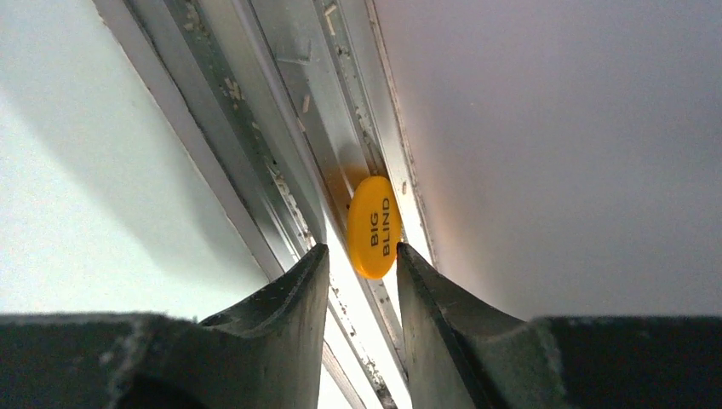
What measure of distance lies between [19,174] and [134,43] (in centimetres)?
4.6

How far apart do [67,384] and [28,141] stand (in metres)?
0.09

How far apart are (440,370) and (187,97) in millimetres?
103

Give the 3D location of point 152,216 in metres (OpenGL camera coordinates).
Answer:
(-0.063, -0.003, -0.108)

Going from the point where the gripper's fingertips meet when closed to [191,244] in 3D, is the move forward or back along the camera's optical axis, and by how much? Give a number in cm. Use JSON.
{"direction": "back", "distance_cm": 3.3}

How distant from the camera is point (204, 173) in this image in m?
0.11

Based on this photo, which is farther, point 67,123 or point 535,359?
point 67,123

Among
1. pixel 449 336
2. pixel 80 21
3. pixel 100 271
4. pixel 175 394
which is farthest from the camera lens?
pixel 100 271

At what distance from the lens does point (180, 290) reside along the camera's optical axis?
0.12 m

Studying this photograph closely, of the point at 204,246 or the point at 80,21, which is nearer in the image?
the point at 80,21

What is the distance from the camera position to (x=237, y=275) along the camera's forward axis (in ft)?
0.41

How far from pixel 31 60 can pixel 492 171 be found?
158 mm

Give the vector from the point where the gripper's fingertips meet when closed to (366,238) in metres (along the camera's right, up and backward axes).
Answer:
(0.002, 0.003, -0.013)

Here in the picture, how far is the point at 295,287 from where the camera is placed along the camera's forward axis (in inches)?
3.68

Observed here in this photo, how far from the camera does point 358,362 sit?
0.658ft

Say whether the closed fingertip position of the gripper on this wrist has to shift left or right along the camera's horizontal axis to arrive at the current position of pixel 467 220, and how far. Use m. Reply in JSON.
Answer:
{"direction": "right", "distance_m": 0.054}

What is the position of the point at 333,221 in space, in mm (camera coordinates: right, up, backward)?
(-13, -6, -155)

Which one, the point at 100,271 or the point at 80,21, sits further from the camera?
the point at 100,271

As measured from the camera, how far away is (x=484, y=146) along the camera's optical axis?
15.9 centimetres

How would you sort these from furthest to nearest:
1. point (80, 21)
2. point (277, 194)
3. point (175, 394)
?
point (277, 194) → point (80, 21) → point (175, 394)

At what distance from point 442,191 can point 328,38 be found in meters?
0.09

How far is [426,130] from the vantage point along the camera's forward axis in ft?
0.54

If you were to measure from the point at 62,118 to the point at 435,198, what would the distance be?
149mm

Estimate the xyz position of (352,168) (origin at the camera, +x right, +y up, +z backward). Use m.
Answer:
(-0.005, 0.017, -0.168)

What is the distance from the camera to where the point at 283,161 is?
5.26 inches

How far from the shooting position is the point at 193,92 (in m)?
0.11

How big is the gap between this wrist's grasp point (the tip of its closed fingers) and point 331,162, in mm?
41
